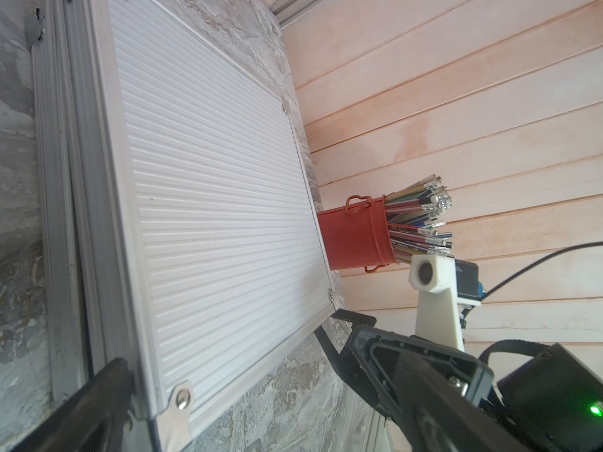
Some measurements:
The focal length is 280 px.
Query: gripper has to go left to reach the red bucket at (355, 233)?
Result: No.
Query: How far forward along the approach axis does the red bucket sit relative to the gripper's fingertips?
Result: 26.6 cm.
